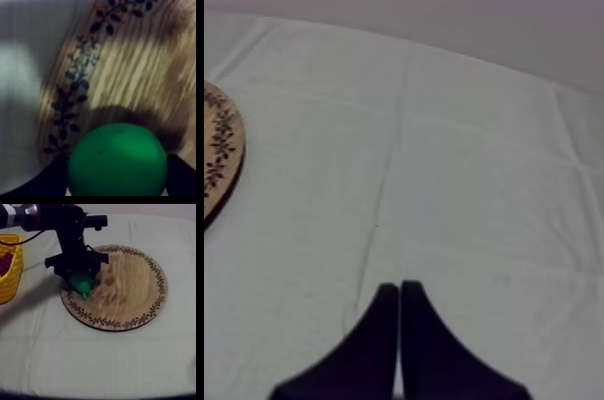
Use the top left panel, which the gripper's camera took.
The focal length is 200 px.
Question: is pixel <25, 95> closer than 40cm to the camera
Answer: yes

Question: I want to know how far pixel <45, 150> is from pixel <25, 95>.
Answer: around 5.0cm

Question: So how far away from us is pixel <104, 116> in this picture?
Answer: around 15.7cm

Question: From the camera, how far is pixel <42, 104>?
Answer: around 15.7cm

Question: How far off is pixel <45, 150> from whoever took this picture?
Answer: around 16.6cm

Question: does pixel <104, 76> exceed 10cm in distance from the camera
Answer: yes

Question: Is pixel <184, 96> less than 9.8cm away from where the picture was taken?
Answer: no

